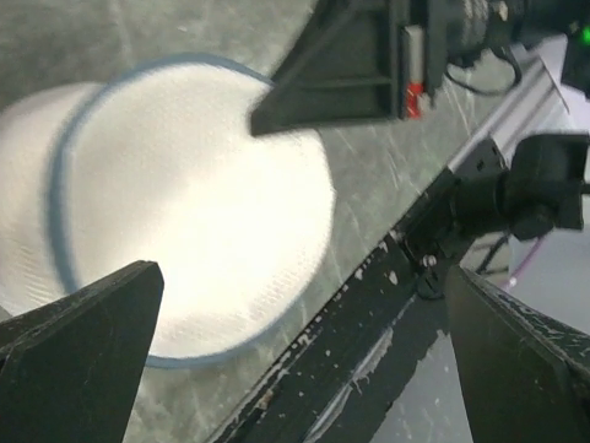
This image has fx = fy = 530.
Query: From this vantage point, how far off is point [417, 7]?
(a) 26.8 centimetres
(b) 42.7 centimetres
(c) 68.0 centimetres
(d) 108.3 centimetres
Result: (a)
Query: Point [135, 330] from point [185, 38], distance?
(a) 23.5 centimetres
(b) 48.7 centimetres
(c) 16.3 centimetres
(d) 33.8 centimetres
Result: (d)
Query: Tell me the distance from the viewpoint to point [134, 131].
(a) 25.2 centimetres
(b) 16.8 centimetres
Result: (a)
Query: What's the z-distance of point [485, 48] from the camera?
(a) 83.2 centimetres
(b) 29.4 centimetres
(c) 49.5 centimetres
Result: (b)
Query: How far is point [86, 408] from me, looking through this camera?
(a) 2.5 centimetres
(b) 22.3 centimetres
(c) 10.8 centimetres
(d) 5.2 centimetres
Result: (c)
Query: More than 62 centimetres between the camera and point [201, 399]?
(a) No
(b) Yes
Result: (a)
